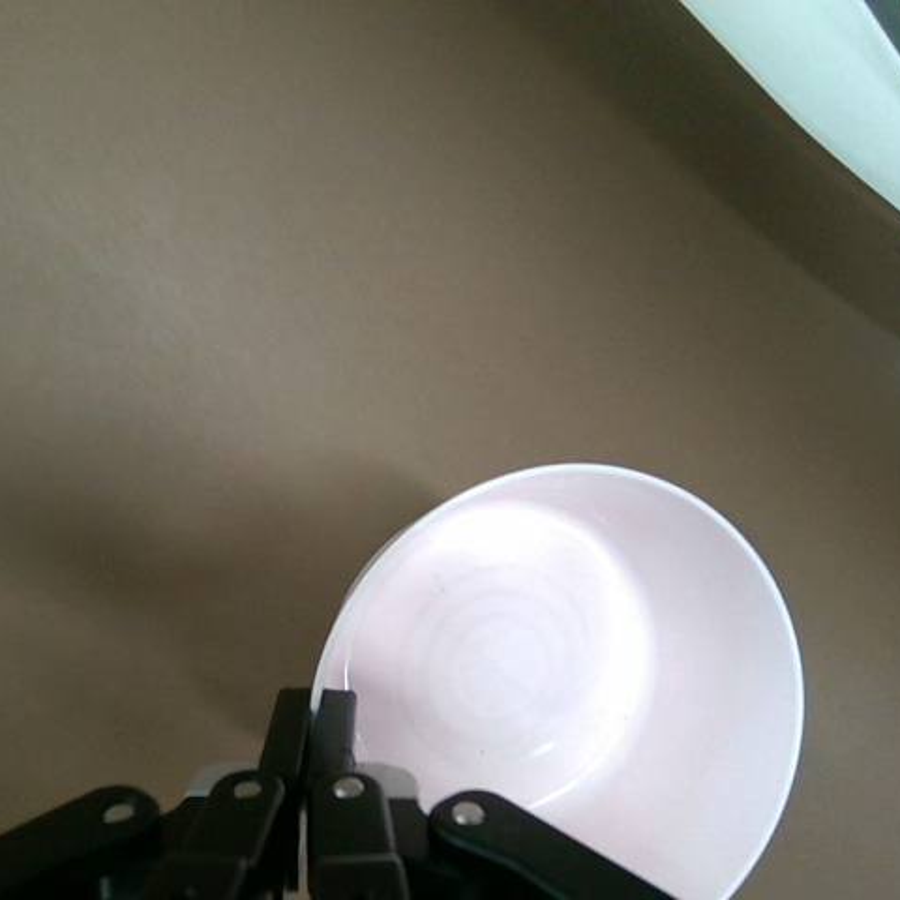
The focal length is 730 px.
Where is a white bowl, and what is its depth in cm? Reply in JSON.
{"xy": [569, 645], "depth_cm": 20.3}
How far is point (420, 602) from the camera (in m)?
0.198
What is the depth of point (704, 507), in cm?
16.1
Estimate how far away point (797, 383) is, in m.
0.346
